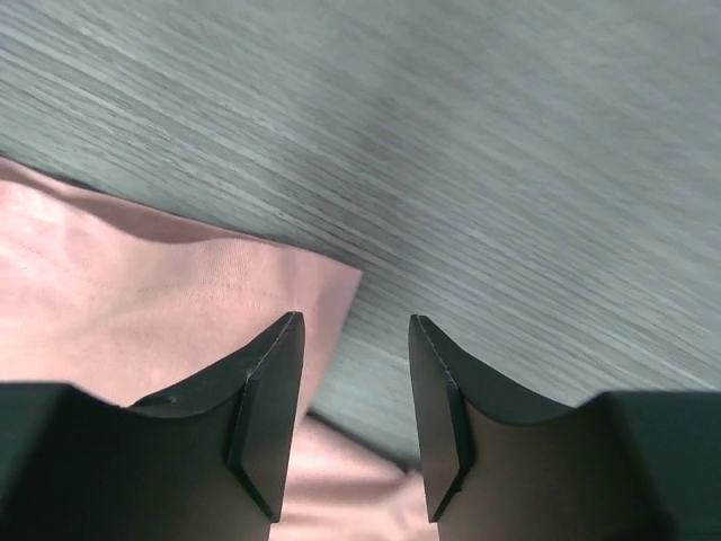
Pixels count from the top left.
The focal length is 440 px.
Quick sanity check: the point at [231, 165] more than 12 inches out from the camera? No.
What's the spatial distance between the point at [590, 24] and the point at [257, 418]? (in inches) About 6.7 inches.
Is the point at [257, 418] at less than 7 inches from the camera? Yes.
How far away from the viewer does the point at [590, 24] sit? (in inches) About 6.1 inches.
